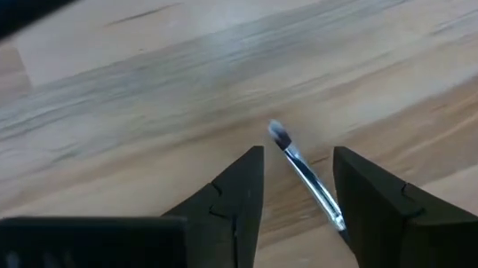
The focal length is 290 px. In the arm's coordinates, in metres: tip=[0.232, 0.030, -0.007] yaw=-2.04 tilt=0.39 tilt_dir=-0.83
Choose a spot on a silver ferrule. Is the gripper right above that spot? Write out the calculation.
Silver ferrule: pixel (305, 174)
Where the gripper would land: (295, 157)
Error right in the picture ≈ 0.005 m
Error up in the picture ≈ -0.007 m
Picture right, in the arm's axes = (cos(yaw), sin(yaw)) = (cos(-2.04), sin(-2.04)) = (-0.452, -0.892)
Picture up, in the arm's axes = (-sin(yaw), cos(yaw)) = (0.892, -0.452)
Move = error right × picture right + error up × picture up = 0.005 × (-0.452, -0.892) + (-0.007) × (0.892, -0.452) = (-0.009, -0.001) m
Target = tip + move = (0.232, 0.030) + (-0.009, -0.001) = (0.223, 0.029) m
Length of the move = √((-0.009)² + (-0.001)²) = 0.009 m
Lined up (within 0.02 m)? 0.009 < 0.02, so yes
